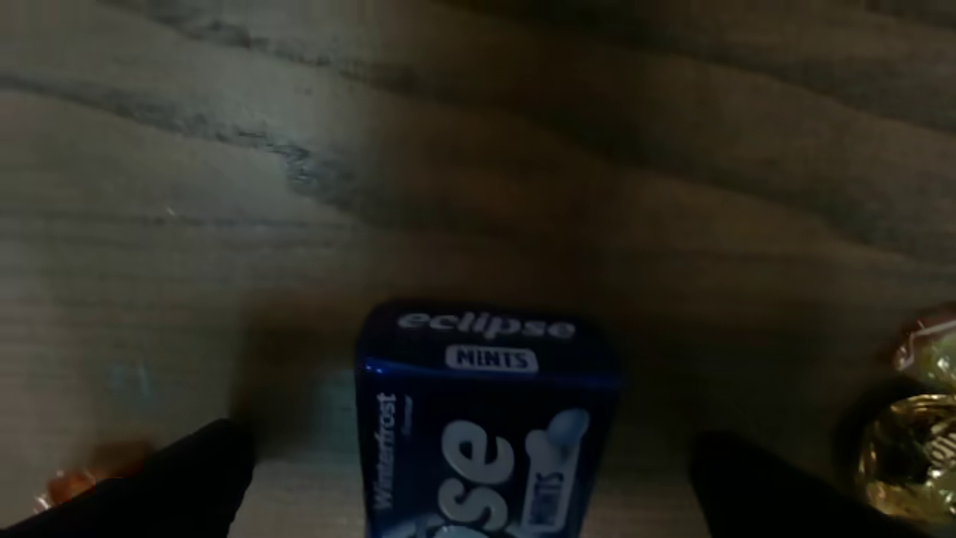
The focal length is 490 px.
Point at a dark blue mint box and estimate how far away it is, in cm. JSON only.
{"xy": [486, 434], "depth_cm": 7.0}
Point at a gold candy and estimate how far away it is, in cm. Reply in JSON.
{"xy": [908, 440], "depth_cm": 9.1}
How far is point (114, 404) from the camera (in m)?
0.094
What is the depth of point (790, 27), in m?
0.074
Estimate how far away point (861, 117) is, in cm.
7.9
